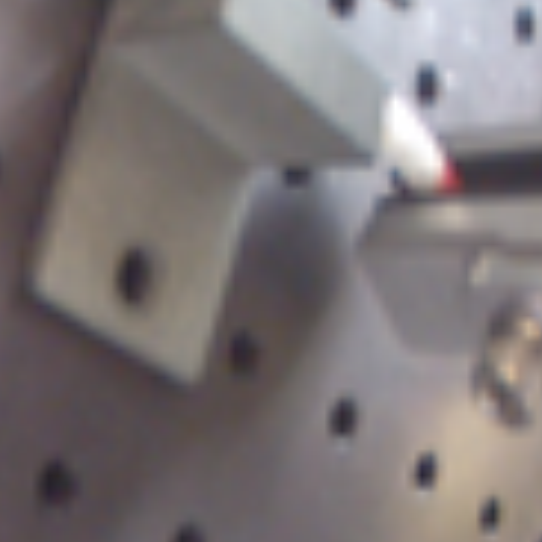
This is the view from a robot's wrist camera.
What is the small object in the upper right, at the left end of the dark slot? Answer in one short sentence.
It is a small white pointed piece with a red tip.

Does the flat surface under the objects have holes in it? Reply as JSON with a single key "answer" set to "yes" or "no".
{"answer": "yes"}

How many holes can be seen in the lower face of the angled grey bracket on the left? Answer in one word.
One

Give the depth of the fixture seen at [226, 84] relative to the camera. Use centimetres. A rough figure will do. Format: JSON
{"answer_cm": 12}

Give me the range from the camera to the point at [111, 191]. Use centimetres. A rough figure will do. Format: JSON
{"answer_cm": 13}

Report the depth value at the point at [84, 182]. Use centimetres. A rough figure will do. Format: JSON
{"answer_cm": 12}

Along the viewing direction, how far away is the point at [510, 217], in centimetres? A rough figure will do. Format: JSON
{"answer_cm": 11}

